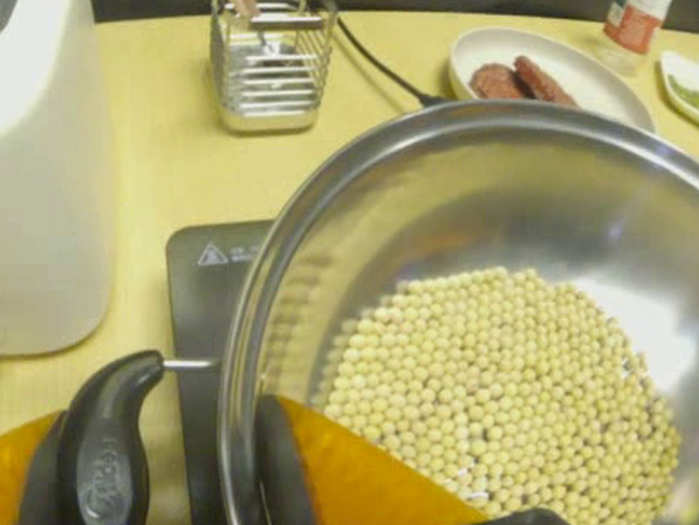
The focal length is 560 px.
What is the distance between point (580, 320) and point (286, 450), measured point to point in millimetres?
196
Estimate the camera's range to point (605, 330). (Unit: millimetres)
262
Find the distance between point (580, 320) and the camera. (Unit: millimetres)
264
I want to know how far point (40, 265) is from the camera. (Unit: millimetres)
197
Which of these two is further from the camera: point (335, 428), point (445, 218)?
point (445, 218)
